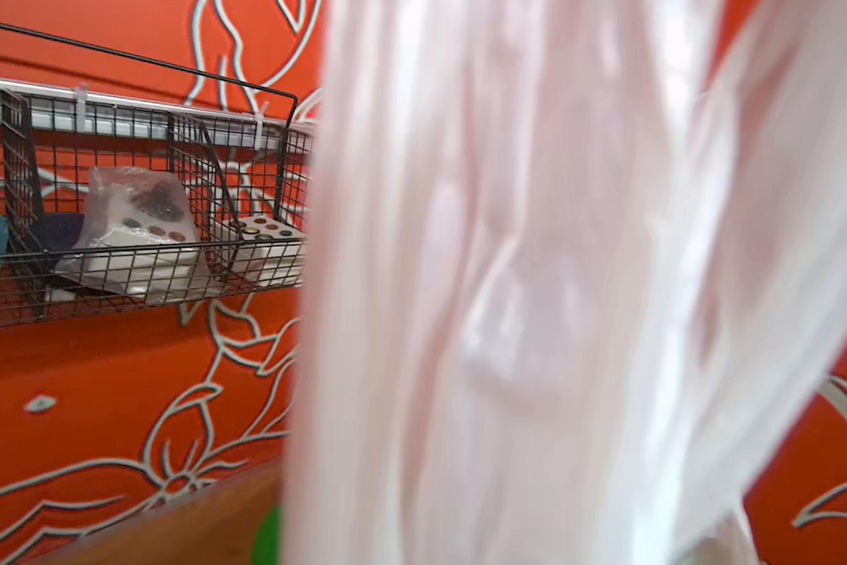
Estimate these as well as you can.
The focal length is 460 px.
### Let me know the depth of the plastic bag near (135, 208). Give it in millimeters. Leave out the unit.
332

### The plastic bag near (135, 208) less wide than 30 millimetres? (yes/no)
No.

